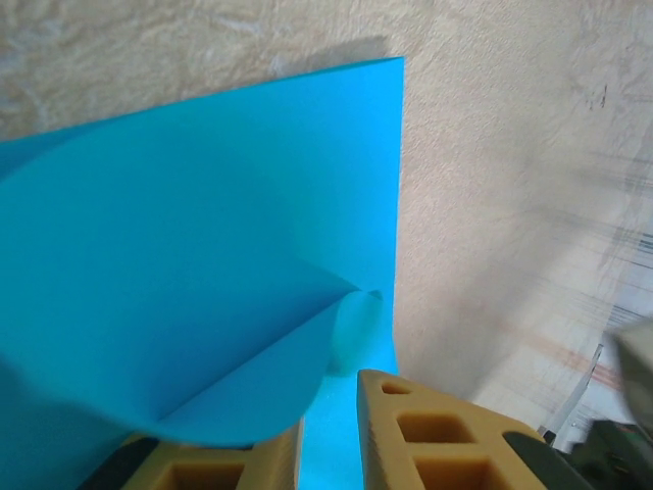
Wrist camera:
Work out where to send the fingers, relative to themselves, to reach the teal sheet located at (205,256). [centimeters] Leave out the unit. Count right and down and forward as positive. -1.9, -4.3, -1.5
